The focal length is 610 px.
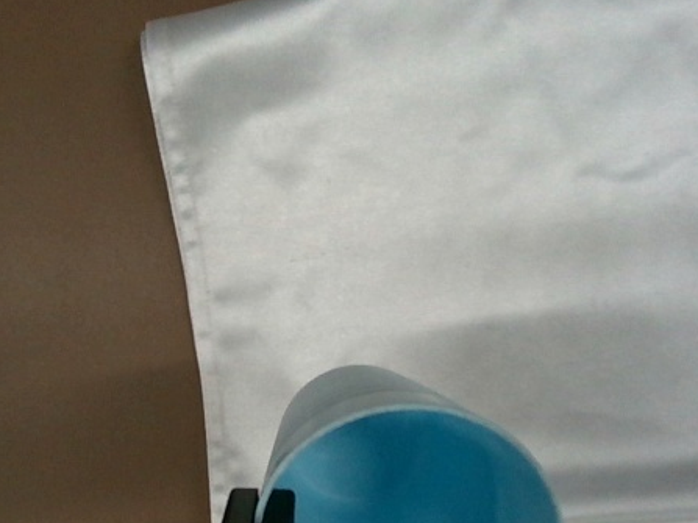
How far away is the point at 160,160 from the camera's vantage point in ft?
1.132

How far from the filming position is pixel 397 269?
34.6 cm

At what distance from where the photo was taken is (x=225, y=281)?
13.51 inches

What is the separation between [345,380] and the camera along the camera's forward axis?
0.218 meters

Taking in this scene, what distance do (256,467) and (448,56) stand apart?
0.254m

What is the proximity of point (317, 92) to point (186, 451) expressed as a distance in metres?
0.219

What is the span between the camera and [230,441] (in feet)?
1.116

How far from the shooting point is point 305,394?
0.231 meters

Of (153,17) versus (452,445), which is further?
(153,17)

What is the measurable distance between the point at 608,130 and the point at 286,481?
260 millimetres

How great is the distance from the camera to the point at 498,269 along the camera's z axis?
34.8 centimetres

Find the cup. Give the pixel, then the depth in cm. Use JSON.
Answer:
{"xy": [417, 519], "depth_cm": 20.5}

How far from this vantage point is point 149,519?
342 mm

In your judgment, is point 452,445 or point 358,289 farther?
point 358,289

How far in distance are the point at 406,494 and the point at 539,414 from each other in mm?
155

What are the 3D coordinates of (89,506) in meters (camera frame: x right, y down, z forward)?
(-0.156, 0.147, 0.341)

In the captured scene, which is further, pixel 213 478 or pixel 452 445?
pixel 213 478

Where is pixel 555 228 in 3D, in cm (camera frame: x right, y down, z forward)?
(11.4, -1.8, 35.0)
